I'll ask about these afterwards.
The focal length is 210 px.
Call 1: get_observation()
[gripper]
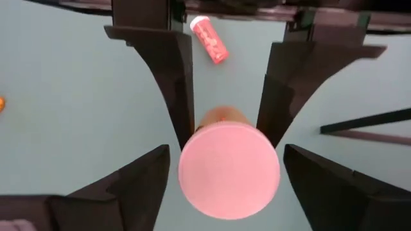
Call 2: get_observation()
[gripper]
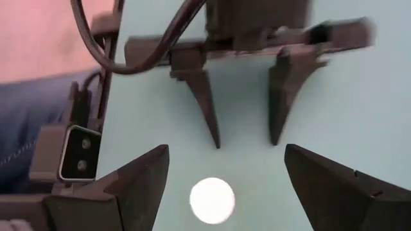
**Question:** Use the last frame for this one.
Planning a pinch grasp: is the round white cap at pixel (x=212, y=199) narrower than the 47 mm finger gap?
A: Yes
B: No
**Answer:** A

